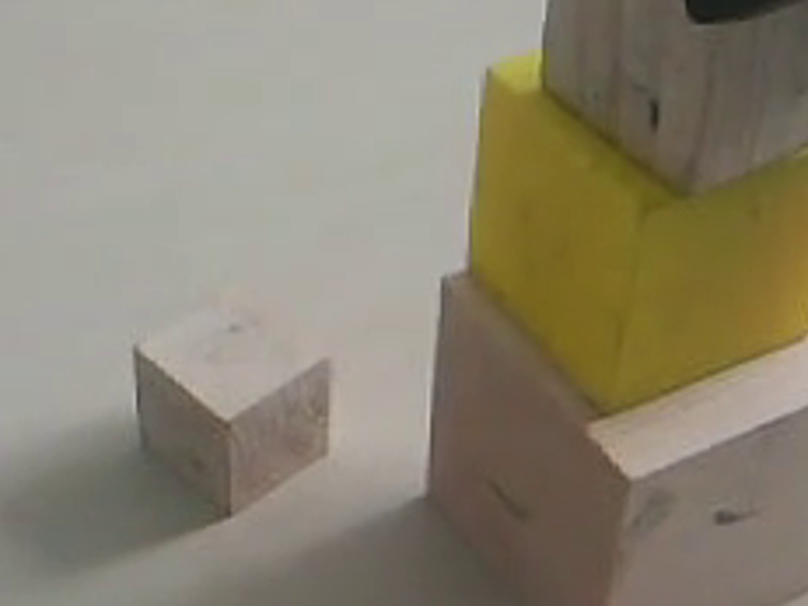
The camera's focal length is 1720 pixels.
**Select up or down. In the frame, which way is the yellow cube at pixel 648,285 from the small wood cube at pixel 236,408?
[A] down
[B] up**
B

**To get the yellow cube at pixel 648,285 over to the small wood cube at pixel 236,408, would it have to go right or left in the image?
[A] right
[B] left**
B

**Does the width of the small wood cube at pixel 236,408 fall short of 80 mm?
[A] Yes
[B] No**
A

